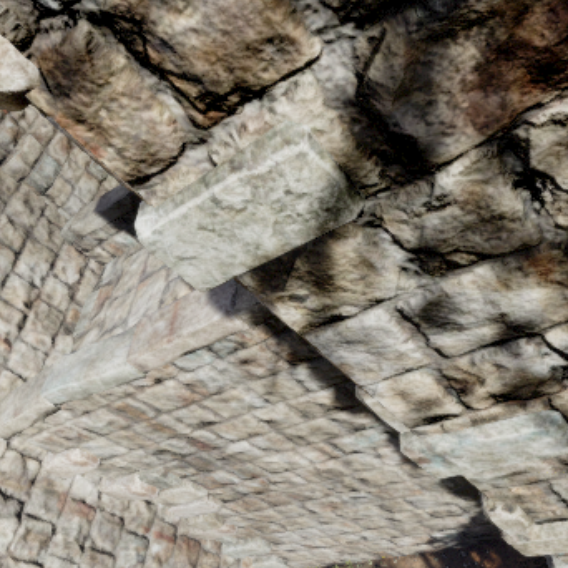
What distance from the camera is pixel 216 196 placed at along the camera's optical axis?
1428 mm

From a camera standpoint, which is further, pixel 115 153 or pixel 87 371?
pixel 87 371

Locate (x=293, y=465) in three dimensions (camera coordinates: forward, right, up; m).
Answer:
(5.87, 0.09, -2.02)

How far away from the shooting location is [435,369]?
82.3 inches

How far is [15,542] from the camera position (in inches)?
230

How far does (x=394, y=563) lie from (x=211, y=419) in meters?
4.64

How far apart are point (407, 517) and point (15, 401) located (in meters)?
4.93

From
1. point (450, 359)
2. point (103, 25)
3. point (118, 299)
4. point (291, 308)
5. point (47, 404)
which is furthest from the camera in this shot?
point (118, 299)

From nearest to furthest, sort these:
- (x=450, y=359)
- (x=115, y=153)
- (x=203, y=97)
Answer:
(x=203, y=97), (x=115, y=153), (x=450, y=359)

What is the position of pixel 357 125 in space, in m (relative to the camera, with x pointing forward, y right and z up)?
(1.33, 0.18, 0.39)

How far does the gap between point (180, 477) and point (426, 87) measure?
601cm

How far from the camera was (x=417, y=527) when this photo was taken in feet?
23.1

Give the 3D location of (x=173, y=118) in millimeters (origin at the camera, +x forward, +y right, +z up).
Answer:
(1340, -282, 417)

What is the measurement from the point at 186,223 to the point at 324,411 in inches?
147

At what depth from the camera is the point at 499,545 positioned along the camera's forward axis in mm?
7225

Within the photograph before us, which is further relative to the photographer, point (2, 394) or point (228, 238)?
point (2, 394)

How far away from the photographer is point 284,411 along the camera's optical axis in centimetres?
498

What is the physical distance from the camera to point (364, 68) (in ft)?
4.02

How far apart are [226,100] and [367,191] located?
1.49 feet

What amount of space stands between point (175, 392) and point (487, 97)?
13.6 feet

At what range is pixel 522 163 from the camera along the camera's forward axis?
139 centimetres

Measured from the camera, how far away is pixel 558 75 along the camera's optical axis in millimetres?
1221

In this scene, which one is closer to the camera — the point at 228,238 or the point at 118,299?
the point at 228,238
